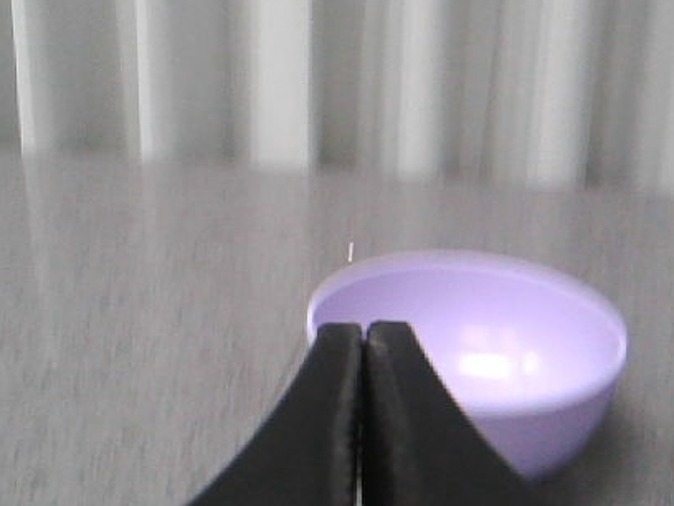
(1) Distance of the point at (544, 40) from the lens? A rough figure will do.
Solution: 0.72 metres
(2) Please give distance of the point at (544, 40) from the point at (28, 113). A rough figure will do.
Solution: 0.50 metres
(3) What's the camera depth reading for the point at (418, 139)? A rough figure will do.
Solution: 0.77 metres
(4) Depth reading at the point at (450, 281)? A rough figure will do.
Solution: 0.41 metres
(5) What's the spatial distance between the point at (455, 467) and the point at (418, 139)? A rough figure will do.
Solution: 0.70 metres
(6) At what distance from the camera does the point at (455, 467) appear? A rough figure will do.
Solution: 0.08 metres
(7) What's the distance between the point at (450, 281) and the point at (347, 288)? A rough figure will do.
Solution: 0.05 metres
